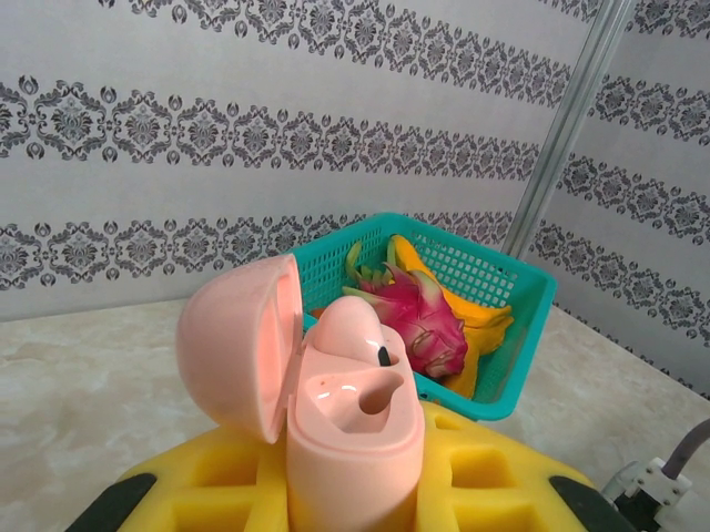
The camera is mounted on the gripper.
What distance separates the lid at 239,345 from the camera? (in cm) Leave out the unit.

6.0

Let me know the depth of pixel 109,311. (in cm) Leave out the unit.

48.5

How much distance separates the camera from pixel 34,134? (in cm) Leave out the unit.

38.2

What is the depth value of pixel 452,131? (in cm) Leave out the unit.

66.4

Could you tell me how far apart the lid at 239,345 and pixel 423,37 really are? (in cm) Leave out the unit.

59.5

